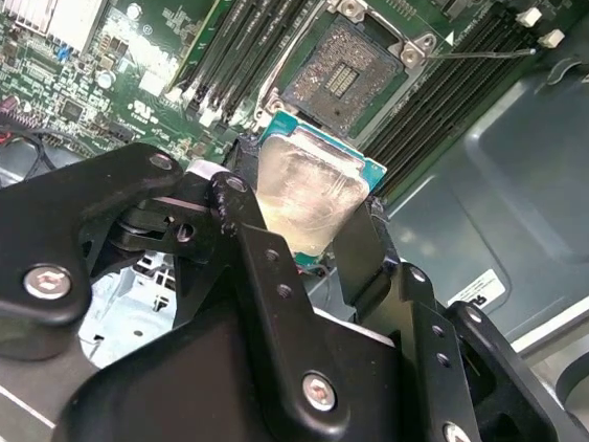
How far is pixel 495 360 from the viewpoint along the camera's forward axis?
0.332ft

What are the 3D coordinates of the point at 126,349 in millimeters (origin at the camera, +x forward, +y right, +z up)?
(276, -114, -87)

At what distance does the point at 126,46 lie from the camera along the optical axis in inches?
9.35

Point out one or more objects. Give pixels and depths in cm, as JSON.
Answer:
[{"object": "thin lever", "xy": [489, 53], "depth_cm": 24.6}, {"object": "cpu", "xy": [311, 190], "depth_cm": 14.5}]

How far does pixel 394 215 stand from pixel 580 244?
5.29 inches

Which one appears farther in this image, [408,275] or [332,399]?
[408,275]

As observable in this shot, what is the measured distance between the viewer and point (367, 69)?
0.25 metres

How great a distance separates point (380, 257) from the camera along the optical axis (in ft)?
0.42

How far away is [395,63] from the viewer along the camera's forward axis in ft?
0.81

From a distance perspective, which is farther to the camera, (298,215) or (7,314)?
(298,215)

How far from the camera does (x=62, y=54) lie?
238 mm

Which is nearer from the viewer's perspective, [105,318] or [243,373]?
[243,373]

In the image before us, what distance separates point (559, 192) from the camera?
0.20m

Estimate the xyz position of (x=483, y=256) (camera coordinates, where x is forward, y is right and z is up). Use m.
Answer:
(0.223, 0.100, -0.018)

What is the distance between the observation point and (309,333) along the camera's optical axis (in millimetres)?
73

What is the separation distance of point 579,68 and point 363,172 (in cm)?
16.9

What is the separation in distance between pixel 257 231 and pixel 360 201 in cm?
6.7
